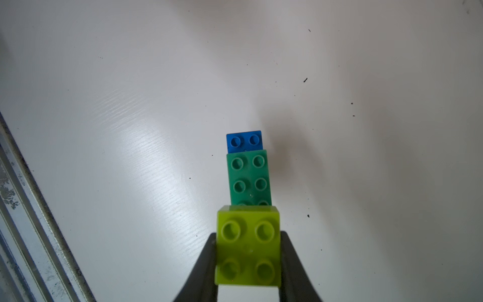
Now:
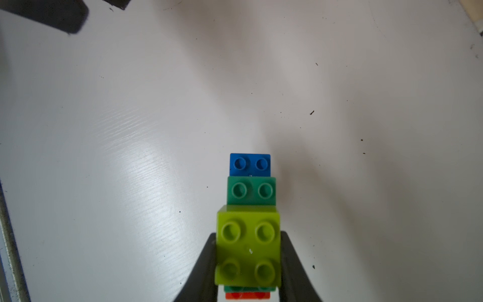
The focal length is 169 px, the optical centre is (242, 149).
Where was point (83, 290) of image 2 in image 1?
[115, 246]
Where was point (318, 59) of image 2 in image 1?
[311, 25]
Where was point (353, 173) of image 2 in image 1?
[343, 135]
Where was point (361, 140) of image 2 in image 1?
[352, 103]
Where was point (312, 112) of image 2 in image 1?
[305, 80]
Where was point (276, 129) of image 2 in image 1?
[272, 98]
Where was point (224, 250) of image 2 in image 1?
on the gripper
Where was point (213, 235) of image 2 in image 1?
on the gripper
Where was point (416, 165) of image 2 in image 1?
[401, 124]
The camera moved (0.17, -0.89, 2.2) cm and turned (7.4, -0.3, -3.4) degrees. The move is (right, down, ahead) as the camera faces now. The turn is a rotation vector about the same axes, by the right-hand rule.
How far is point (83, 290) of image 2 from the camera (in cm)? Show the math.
In image 1: (115, 246)
Lens distortion: small, but non-square pixels can throw off triangulation
Depth by eye ≈ 20.0 cm
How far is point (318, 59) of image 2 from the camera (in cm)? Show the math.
In image 1: (311, 25)
Lens distortion: small, but non-square pixels can throw off triangulation
Depth by eye ≈ 25.1 cm
